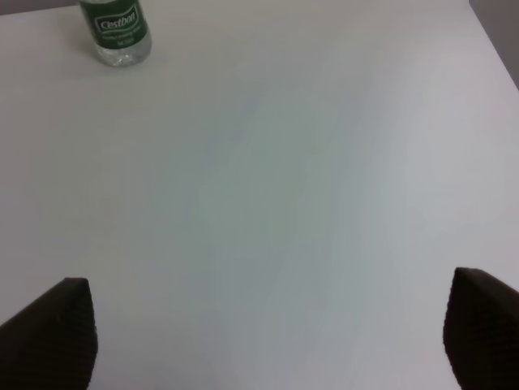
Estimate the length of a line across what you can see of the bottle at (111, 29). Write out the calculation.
True size ≈ 5.0 cm
Edge pixels: (92, 37), (144, 18)
Size in pixels = √((144 − 92)² + (37 − 18)²) = 55 px
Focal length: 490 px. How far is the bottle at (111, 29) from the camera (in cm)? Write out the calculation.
Depth = focal length × true size ÷ size in pixels = 490 × 5.0 ÷ 55 = 44.5 cm
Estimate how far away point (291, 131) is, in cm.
43.1
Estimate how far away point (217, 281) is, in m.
0.348
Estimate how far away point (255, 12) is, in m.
0.530
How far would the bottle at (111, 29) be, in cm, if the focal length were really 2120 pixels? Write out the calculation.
Depth = focal length × true size ÷ size in pixels = 2120 × 5.0 ÷ 55 = 192.7 cm
